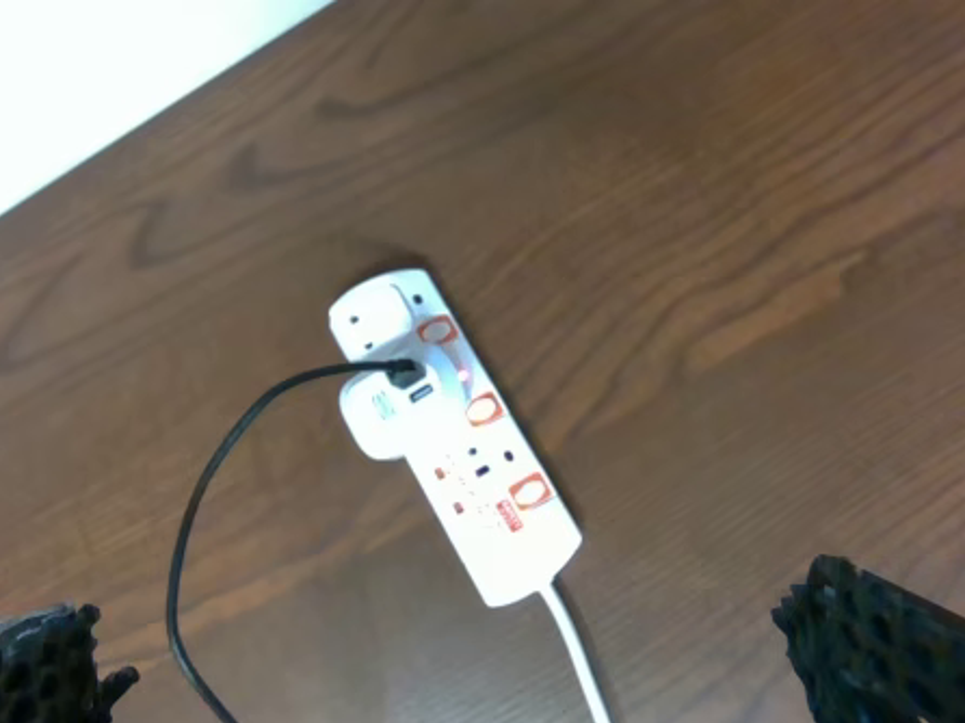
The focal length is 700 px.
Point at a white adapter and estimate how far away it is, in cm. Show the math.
Location: (431, 418)
Endpoints: (456, 551), (557, 491)
Apparent size = √((557 - 456)² + (551 - 491)²) = 117 px
True size ≈ 6.7 cm
Depth = focal length × true size / apparent size = 700 × 6.7 / 117 = 40.1 cm
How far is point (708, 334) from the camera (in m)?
0.421
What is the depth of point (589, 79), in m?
0.456
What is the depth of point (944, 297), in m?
0.398
